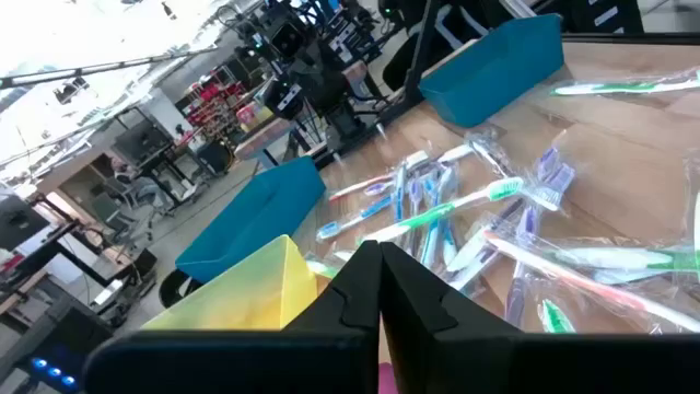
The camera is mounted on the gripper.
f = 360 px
Operator: Report the yellow bin at (254,299)'s offset above or below the gripper's aim line in the gripper's frame. Give it in centimeters.
Robot: 23.4 cm down
Operator: State the lateral offset of the green toothbrush at (501,187) with respect to the gripper tips. Give it in centimeters.
Robot: 13.3 cm to the right
Operator: lateral offset of the yellow bin at (254,299) from the gripper fingers (centimeters)?
Robot: 14.4 cm to the left
Operator: How far back from the lens is the green toothbrush at (501,187) (centimeters)?
Robot: about 33.9 cm
Operator: What's the along-axis gap between the gripper tips and the yellow bin at (254,299) (centimeters)?
Robot: about 30.6 cm
